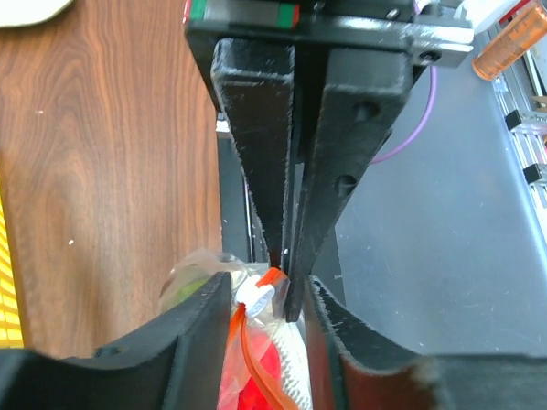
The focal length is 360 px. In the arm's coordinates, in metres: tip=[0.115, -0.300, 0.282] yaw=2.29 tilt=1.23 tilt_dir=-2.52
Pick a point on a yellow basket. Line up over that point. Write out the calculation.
Yellow basket: at (5, 334)
Spot straight below the gripper: (267, 281)
Gap right in the picture ≈ -0.164 m
Gap up in the picture ≈ -0.011 m
Picture right, in the arm's axes = (cos(yaw), sin(yaw)) = (cos(2.29), sin(2.29)) = (-0.659, 0.752)
Picture up, in the arm's axes = (-sin(yaw), cos(yaw)) = (-0.752, -0.659)
Move = gap right * picture right + gap up * picture up = -0.164 * (-0.659, 0.752) + (-0.011) * (-0.752, -0.659) = (0.116, -0.116) m
Target = tip + move = (0.115, -0.300) + (0.116, -0.116) = (0.231, -0.416) m
Length of the move = sqrt(0.116^2 + (-0.116)^2) = 0.164 m
Lined up to begin with (within 0.02 m)? 0.164 >= 0.02, so no
